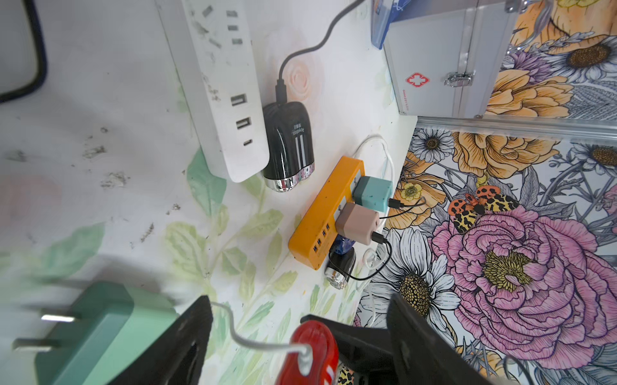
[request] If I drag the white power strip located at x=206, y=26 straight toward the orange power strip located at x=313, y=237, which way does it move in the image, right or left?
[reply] right
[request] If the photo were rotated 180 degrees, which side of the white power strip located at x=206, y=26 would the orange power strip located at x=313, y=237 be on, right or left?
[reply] left
